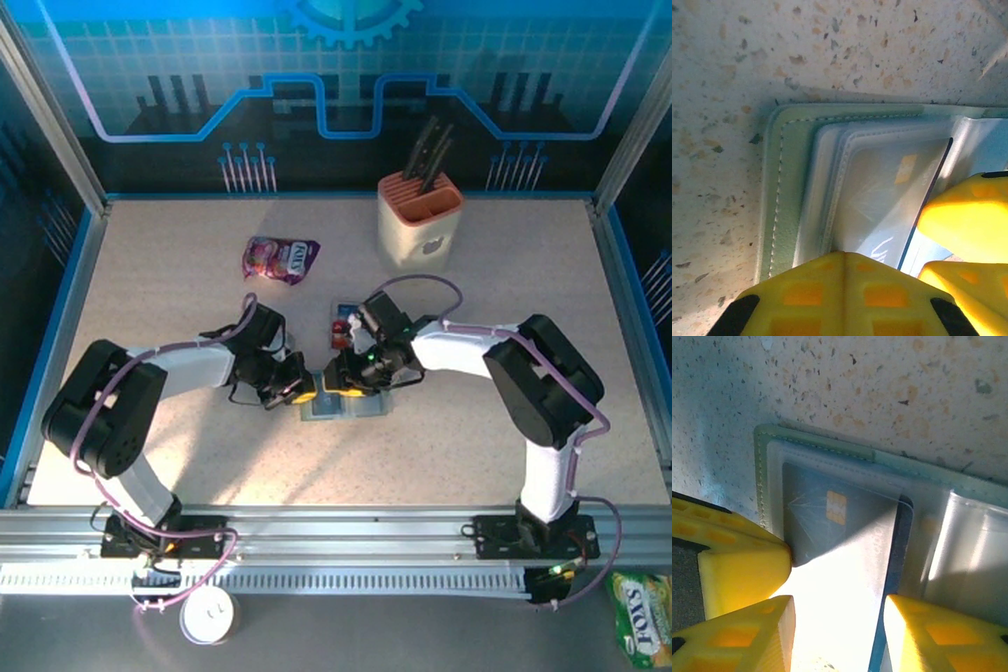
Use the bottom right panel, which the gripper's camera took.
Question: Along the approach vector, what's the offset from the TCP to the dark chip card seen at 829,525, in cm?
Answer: 1.9

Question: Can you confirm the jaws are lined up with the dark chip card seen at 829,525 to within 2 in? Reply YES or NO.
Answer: YES.

